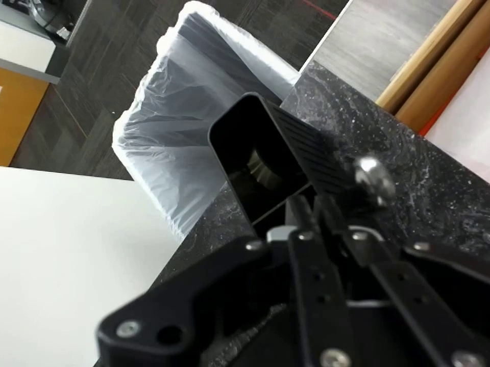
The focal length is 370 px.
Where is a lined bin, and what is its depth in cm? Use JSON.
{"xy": [162, 120], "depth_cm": 85.4}
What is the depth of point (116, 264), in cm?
88.6
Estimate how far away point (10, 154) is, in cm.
275.7
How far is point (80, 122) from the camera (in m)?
2.263
